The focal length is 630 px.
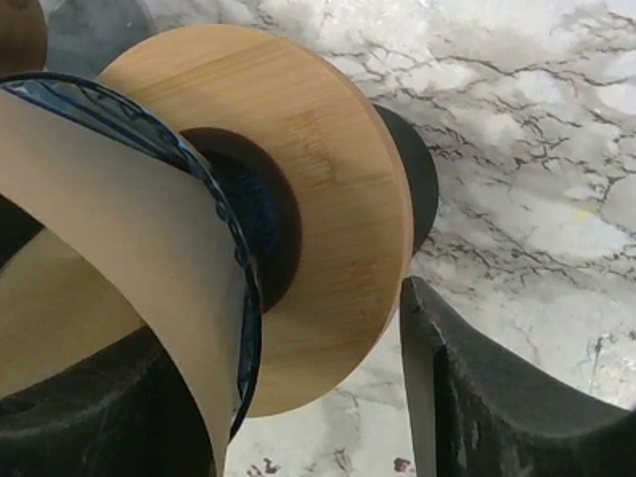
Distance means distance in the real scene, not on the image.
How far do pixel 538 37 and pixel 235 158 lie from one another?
17.1 centimetres

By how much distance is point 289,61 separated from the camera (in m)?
0.17

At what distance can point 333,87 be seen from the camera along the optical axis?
171mm

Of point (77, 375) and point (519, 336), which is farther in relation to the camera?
point (519, 336)

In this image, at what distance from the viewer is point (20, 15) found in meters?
0.27

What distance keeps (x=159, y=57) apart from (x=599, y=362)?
238 mm

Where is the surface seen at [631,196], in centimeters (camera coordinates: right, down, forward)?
(14.1, -1.9, 27.6)

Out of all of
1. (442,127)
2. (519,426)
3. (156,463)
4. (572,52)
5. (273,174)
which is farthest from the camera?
(442,127)

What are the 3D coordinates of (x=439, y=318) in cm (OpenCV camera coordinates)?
(2.2, 1.4, 11.3)

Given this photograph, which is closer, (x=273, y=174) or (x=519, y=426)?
(x=519, y=426)

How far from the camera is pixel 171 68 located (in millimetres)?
188

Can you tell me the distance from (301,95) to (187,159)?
5.4 centimetres

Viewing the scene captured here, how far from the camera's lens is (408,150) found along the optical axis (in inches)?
11.43

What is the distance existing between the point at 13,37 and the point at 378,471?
279mm

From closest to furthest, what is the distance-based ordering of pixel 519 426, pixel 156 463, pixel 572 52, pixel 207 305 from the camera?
pixel 519 426 → pixel 156 463 → pixel 207 305 → pixel 572 52

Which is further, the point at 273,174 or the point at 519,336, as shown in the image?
the point at 519,336

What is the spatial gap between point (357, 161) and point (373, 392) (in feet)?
0.65

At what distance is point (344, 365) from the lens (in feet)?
0.61

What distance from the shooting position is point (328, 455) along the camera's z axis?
0.36 meters

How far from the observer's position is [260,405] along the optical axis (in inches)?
7.77

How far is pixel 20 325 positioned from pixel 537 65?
0.24 metres

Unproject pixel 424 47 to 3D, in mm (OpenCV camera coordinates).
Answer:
(52, -92, 298)

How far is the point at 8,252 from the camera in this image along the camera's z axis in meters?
0.15
